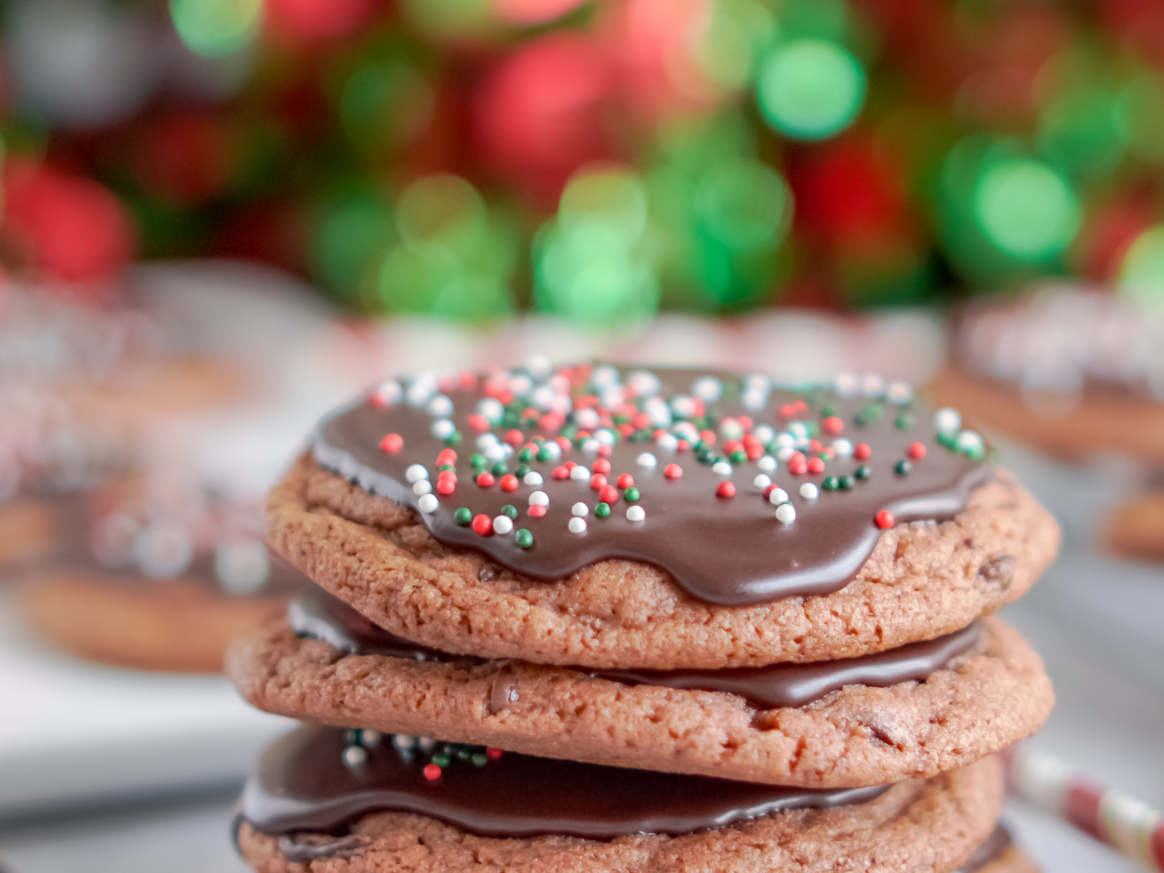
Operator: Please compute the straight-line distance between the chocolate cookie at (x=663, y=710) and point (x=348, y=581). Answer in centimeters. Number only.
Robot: 3.1
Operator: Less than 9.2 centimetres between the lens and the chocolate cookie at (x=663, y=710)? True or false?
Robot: False
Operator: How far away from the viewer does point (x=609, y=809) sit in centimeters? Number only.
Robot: 20.6
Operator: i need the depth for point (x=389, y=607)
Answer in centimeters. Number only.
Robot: 20.0
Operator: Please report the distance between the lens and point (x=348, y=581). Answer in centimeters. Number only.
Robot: 20.4
